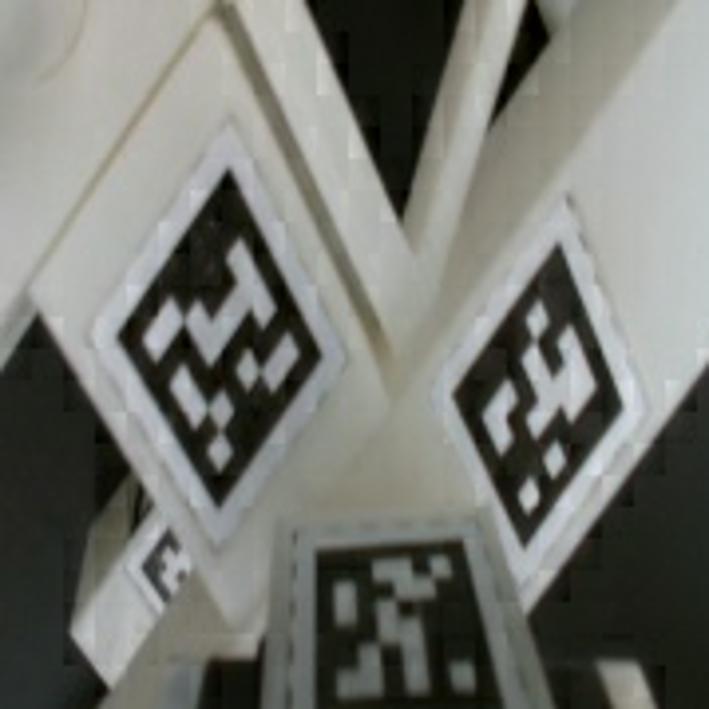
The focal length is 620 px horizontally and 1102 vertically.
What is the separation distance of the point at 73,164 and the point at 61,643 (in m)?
0.15

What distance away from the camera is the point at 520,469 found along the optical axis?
0.10 m

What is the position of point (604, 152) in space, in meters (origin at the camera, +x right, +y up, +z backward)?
(0.038, 0.017, -0.096)

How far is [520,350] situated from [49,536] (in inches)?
6.26

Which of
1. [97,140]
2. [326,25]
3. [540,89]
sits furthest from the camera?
[326,25]

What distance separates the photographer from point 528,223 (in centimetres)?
9.5

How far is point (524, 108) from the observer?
0.377 feet

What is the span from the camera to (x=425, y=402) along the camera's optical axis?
9.8 centimetres

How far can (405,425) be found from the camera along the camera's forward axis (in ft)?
0.32

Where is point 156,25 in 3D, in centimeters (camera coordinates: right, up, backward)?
(-2.6, 2.4, -8.3)

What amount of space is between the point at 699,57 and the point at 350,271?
5.7 centimetres

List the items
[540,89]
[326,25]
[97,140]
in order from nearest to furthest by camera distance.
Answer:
[97,140] → [540,89] → [326,25]

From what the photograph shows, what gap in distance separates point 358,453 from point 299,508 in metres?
0.01

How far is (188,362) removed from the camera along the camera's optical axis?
0.09 metres

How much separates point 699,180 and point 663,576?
0.435 feet

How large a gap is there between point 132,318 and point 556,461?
0.07 m

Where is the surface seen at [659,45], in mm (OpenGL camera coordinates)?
(46, 26, -95)

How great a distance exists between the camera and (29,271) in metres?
0.09

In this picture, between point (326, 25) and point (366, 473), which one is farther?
point (326, 25)

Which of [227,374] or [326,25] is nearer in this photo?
[227,374]

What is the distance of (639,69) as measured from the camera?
0.313ft

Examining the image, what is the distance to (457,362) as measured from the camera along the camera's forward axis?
3.83 inches
